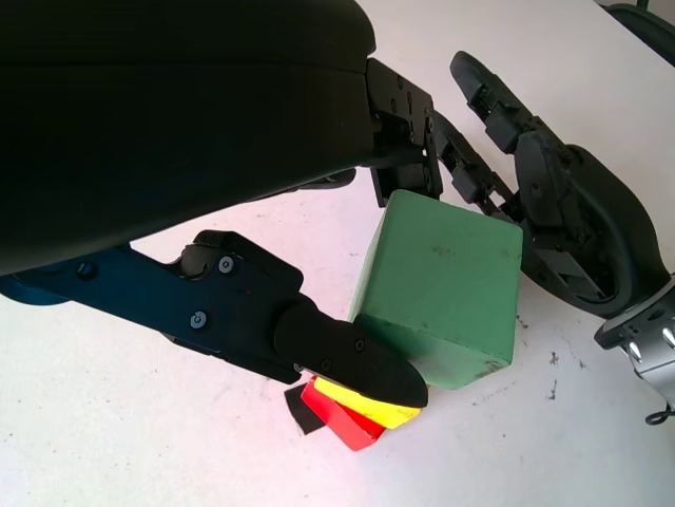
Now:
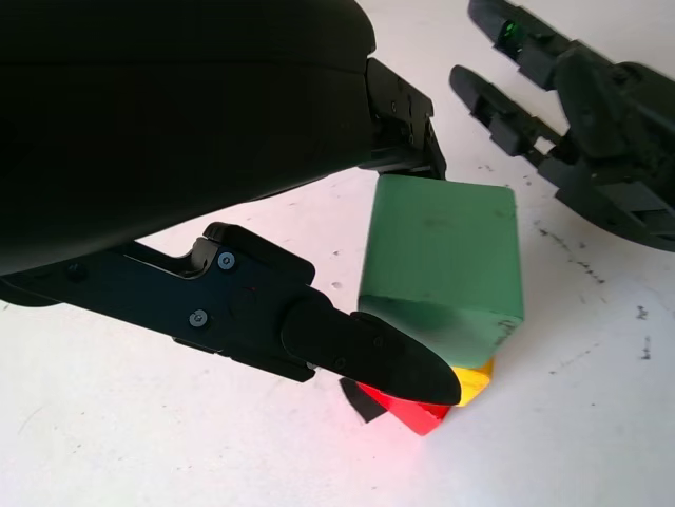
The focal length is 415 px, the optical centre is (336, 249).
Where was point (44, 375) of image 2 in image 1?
out of view
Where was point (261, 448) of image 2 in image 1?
[201, 450]
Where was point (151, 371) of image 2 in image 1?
[98, 364]
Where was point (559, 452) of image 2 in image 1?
[471, 475]
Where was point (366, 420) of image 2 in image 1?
[305, 432]
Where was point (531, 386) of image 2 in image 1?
[455, 414]
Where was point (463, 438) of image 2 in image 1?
[390, 456]
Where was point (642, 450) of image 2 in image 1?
[538, 477]
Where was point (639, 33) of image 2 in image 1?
[584, 108]
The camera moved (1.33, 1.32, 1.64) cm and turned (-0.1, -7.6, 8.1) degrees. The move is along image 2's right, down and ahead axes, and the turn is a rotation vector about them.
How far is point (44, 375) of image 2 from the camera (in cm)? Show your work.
Match in image 1: out of view, so can't triangulate
Depth ≈ 25.6 cm
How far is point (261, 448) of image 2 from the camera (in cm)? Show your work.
Match in image 1: (201, 450)
Lens distortion: small
With the camera's turn undone = (201, 450) rotated by (0.1, 7.6, -8.1) degrees = (288, 456)
Parallax in x = 288 − 261 = 27 px
Pixels from centre = 288 − 336 = -48 px
Depth = (focal length × move right − pixels from centre × move ahead) / parallax = (415 × 1.33 − (-48) × 1.64) / 27 = (551.95 − (-78.72)) / 27 = 630.67 / 27 = 23.4 cm
